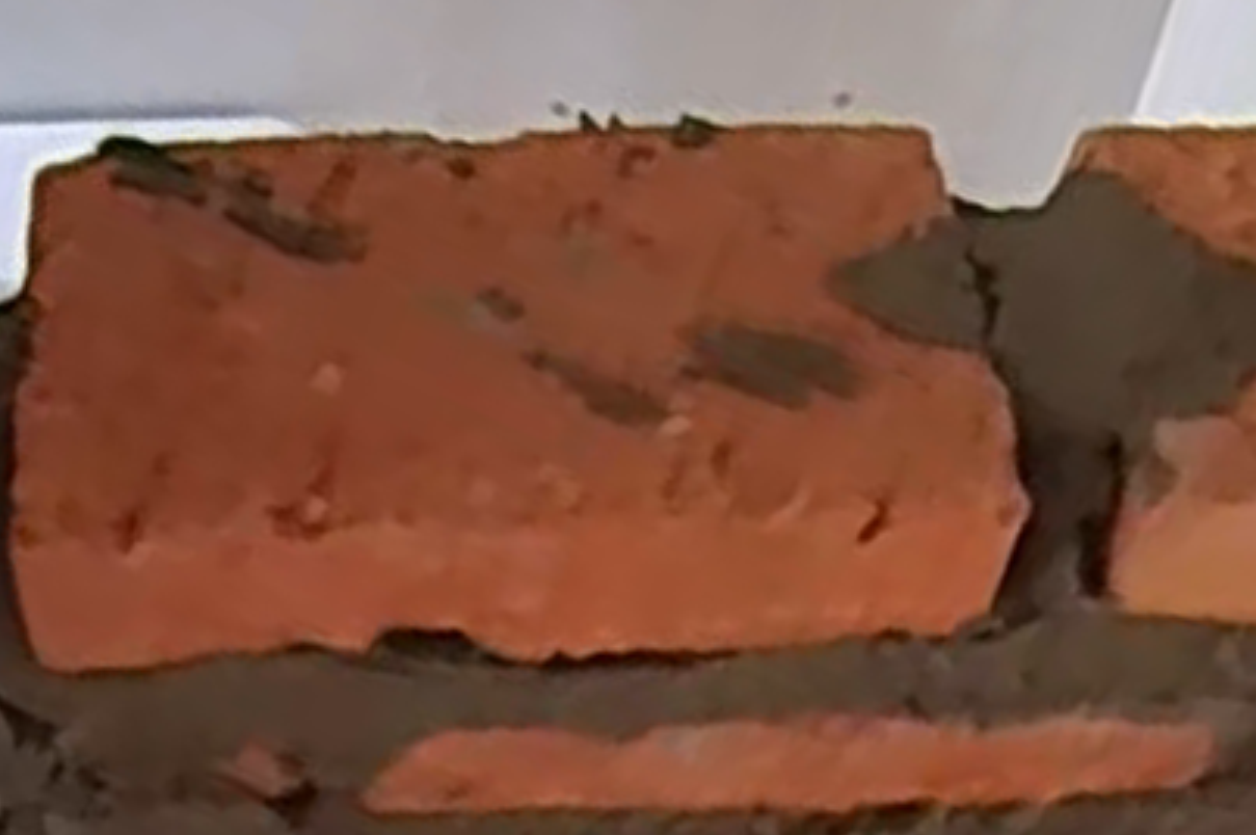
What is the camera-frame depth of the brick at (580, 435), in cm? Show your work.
Edges: (15, 417), (1007, 392)
Actual size parallel to the image plane ≈ 20.2 cm
Apparent size = √((1007 − 15)² + (417 − 392)²) = 992 px
Focal length ≈ 2420 px
Distance = focal length × actual size / apparent size = 2420 × 20.2 / 992 = 49.3 cm
